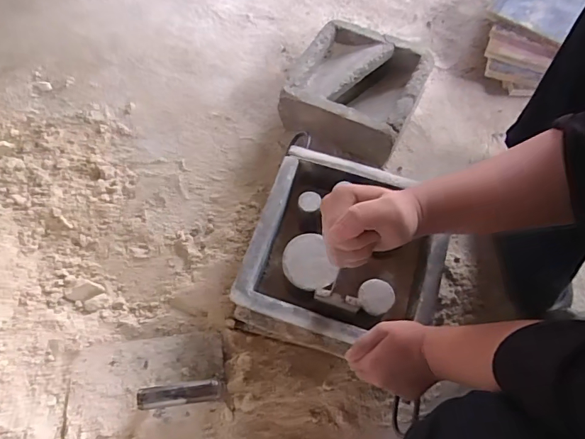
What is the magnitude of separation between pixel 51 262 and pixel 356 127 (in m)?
0.519

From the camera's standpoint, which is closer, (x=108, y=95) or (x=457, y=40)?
(x=108, y=95)

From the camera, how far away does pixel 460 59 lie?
856 millimetres

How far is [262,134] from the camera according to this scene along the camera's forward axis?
77.9cm

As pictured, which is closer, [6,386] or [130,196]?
[6,386]

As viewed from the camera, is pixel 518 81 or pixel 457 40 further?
pixel 457 40

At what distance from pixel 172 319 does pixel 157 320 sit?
23 mm

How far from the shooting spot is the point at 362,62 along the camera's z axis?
2.417 ft

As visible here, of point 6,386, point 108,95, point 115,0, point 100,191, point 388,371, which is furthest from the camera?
point 115,0

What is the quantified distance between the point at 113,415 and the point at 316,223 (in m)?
0.375

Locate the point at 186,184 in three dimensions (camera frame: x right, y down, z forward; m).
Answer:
(-0.181, -0.059, 0.734)

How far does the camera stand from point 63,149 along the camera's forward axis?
74.7 cm

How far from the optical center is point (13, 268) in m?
0.619

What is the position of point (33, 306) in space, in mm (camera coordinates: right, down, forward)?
(-372, 125, 614)

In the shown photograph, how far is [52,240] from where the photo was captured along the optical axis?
67.2cm

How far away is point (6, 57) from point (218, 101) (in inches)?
16.98

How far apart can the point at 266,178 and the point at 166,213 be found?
0.584 feet

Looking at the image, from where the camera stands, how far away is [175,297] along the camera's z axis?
0.639m

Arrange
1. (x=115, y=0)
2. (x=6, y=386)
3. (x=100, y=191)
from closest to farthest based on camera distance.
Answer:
1. (x=6, y=386)
2. (x=100, y=191)
3. (x=115, y=0)

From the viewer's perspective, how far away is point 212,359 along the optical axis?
1.940 feet

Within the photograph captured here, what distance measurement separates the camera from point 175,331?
0.621 m

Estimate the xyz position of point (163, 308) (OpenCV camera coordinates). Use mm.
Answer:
(-191, 131, 637)

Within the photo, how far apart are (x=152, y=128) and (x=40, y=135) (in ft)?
0.659
